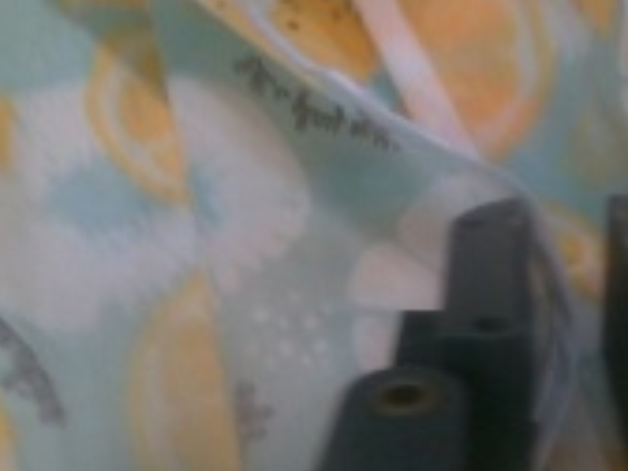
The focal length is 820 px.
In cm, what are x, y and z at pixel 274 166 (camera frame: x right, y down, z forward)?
(-0.6, -1.2, 14.0)

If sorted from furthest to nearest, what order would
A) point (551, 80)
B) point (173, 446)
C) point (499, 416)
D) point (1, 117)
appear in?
point (1, 117) > point (551, 80) > point (173, 446) > point (499, 416)

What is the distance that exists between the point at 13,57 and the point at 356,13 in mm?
65

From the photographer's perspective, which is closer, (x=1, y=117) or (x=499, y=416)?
(x=499, y=416)

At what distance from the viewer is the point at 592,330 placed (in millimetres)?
97

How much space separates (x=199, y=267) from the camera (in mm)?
129

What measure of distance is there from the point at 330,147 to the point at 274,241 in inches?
0.74

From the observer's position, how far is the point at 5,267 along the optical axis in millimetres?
128

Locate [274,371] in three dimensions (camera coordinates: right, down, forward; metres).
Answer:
(-0.004, 0.017, 0.107)

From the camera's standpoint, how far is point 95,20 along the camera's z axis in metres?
0.172

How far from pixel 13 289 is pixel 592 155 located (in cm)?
8.4

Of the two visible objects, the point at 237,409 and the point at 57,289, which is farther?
the point at 57,289

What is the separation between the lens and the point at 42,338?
0.119 metres

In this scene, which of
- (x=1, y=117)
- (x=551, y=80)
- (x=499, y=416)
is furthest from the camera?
(x=1, y=117)

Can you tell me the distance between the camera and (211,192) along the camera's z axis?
14.0 cm

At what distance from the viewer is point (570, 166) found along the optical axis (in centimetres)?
11.3

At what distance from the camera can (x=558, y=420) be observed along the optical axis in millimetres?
90

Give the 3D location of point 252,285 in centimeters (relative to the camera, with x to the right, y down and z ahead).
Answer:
(-0.8, 0.7, 12.3)

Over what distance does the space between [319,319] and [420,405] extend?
43 mm

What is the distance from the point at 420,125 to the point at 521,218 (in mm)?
34

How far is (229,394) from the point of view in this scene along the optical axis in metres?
0.106

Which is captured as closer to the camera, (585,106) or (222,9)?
(585,106)

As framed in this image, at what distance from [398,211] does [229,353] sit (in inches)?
1.25
